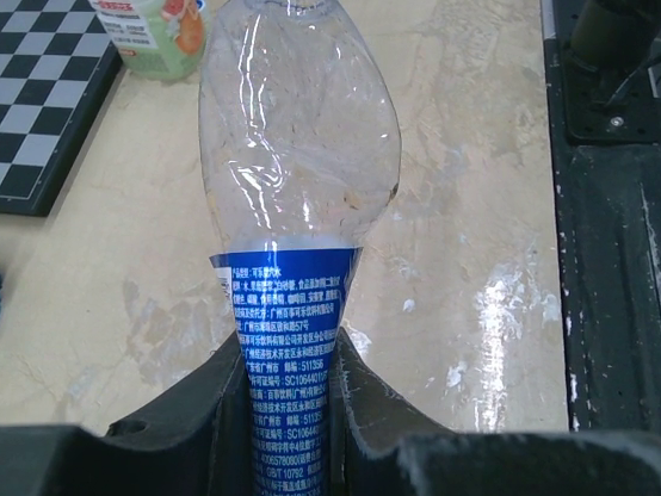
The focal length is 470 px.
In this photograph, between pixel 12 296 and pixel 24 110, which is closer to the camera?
pixel 12 296

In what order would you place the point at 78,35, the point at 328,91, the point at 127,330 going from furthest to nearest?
the point at 78,35
the point at 127,330
the point at 328,91

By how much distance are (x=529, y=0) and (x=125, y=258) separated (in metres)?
0.473

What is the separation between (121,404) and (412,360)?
0.211 m

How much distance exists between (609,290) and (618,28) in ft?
0.691

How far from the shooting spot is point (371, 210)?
117mm

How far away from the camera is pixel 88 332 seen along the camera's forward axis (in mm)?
357

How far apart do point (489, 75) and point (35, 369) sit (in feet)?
1.530

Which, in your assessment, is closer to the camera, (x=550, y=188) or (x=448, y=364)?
(x=448, y=364)

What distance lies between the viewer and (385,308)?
345 millimetres

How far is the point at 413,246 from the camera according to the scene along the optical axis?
0.367 metres

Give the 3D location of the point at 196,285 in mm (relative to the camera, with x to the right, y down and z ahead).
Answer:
(-107, 30, 368)

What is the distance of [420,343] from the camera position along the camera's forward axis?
0.330 meters

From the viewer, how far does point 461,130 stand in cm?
41.6

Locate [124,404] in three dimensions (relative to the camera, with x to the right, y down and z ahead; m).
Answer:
(-0.149, 0.113, 0.328)

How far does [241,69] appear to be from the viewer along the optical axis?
107 millimetres

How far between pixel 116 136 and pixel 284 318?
426 mm

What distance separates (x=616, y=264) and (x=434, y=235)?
131mm

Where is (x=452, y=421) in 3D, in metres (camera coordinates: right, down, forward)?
(0.080, 0.114, 0.303)

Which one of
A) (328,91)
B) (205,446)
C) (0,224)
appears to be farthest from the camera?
(0,224)

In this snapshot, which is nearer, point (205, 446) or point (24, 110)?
point (205, 446)

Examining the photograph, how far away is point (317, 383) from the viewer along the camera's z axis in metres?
0.101

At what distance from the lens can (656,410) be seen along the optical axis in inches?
11.43
